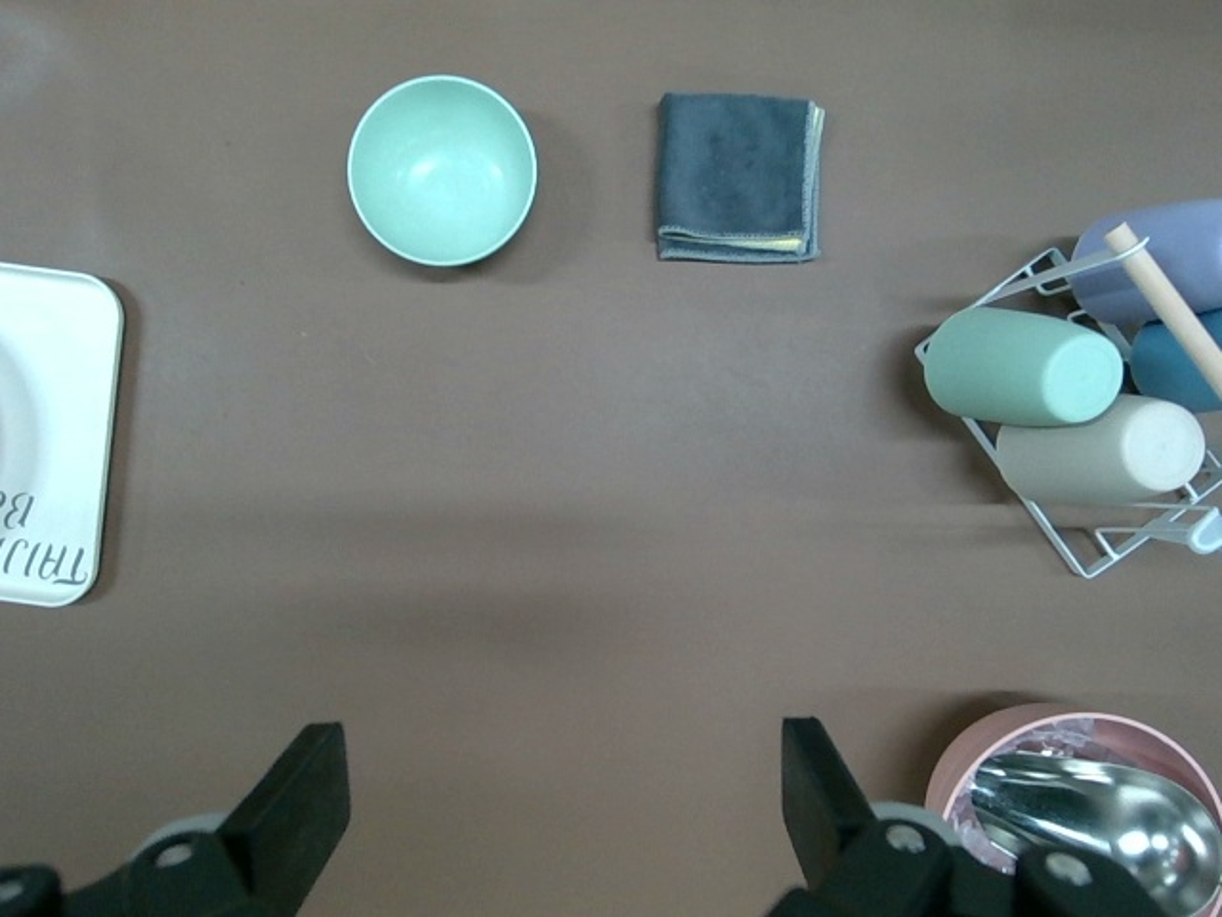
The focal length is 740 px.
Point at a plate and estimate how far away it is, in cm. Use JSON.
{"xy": [62, 319], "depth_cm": 58.0}
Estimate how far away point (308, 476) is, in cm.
58.7
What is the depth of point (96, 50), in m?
0.577
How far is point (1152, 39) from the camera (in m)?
0.564
